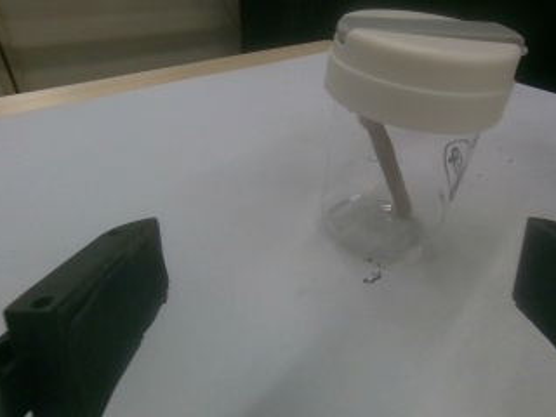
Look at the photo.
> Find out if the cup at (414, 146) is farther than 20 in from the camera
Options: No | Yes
No
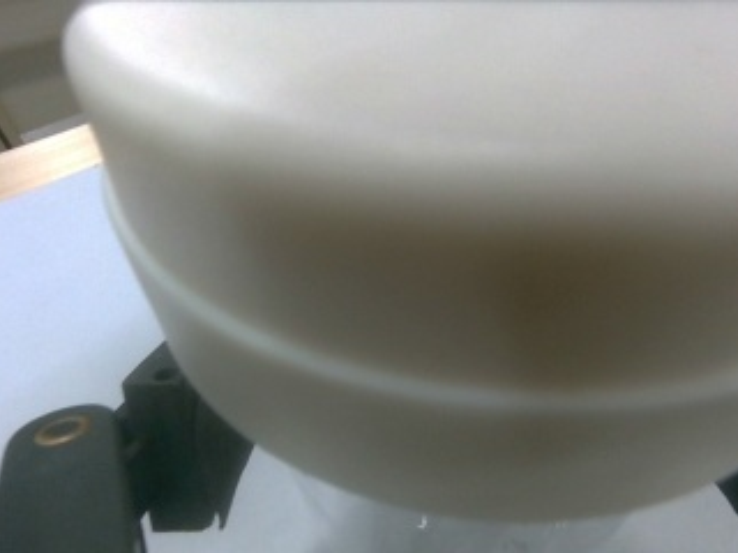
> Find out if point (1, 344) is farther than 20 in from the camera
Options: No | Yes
No
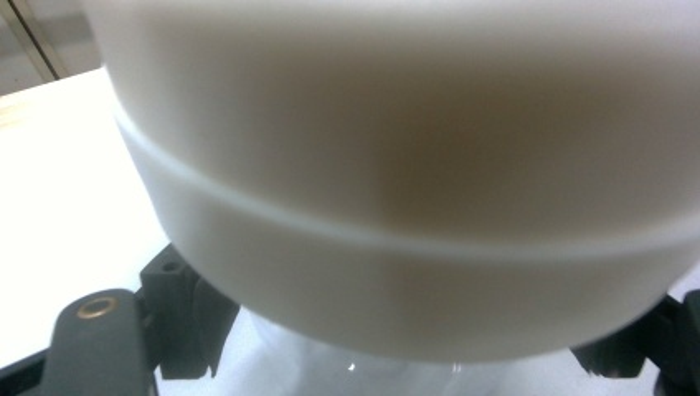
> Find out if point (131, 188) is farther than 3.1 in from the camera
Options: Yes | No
Yes
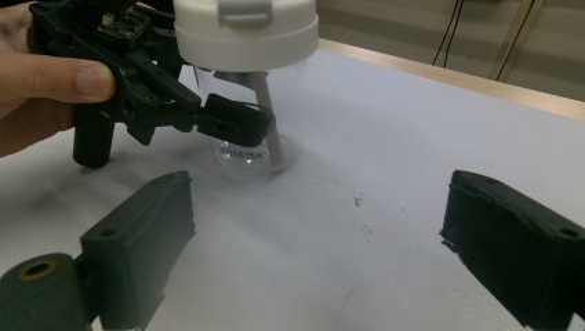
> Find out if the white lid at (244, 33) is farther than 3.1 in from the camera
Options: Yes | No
Yes
